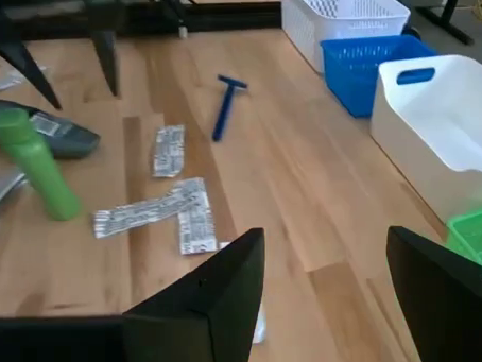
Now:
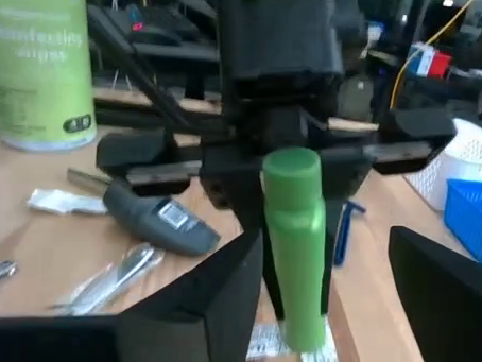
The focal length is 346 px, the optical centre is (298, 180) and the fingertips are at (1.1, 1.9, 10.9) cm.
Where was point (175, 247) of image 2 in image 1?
[56, 154]
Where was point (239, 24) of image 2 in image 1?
out of view
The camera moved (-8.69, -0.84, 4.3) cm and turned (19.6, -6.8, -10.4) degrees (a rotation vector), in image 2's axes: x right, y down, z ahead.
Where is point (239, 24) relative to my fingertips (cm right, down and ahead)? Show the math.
In image 1: out of view, so can't triangulate
Estimated depth: about 13.2 cm
Right of the camera = (x - centre x) * depth / focal length = (239 - 298) * 13.2 / 346 = -2.3 cm
Down from the camera = (y - centre y) * depth / focal length = (24 - 180) * 13.2 / 346 = -6.0 cm
From the fingertips = (right, down, depth) - fingertips = (-2.3, -6.0, 13.2) - (1.1, 1.9, 10.9) = (-3.4, -7.9, 2.3) cm
If I closed now, would that point be between the fingertips? no
